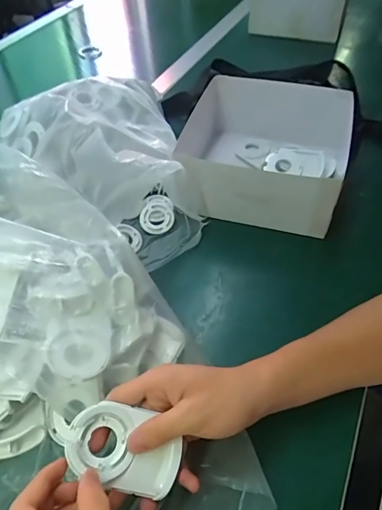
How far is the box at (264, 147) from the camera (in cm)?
55.0
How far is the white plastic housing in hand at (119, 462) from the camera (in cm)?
29.6
